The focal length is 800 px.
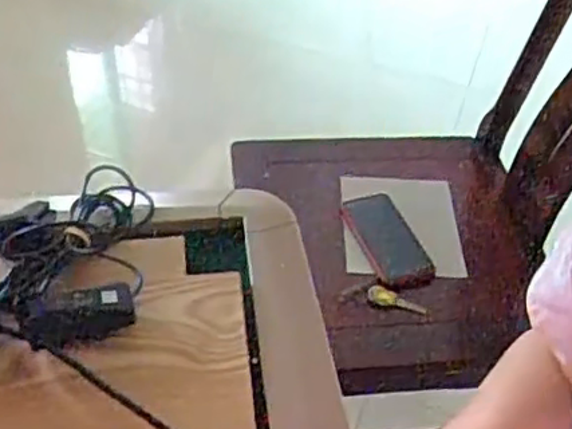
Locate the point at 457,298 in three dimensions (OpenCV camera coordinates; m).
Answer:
(0.226, 0.111, 1.049)

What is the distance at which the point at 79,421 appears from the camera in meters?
0.515

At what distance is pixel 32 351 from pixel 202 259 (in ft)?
0.488

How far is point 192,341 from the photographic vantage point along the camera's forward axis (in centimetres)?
56.9

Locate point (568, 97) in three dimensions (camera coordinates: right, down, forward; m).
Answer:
(0.370, -0.154, 1.040)

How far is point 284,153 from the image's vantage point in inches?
48.25

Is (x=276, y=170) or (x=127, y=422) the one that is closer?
(x=127, y=422)

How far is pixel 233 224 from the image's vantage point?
663 mm

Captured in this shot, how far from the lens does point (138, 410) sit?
1.700 feet

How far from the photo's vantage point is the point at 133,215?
66.9 cm

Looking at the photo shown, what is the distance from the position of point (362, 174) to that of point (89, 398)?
76.0 cm

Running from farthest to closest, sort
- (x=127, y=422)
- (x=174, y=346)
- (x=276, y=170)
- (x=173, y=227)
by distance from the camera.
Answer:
(x=276, y=170)
(x=173, y=227)
(x=174, y=346)
(x=127, y=422)

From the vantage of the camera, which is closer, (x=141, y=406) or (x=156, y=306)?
(x=141, y=406)

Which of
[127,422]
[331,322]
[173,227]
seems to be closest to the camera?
[127,422]

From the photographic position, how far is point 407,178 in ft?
3.976

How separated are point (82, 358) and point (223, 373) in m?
0.096

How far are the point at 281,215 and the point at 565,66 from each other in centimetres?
71.2

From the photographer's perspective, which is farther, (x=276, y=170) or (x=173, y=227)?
(x=276, y=170)

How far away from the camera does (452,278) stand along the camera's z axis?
1070mm

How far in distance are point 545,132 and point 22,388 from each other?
0.783 metres

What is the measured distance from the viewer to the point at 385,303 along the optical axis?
3.419 ft

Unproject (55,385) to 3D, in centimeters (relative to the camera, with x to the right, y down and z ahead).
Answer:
(-15.7, 11.6, 54.2)

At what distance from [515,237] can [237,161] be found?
42.1 centimetres
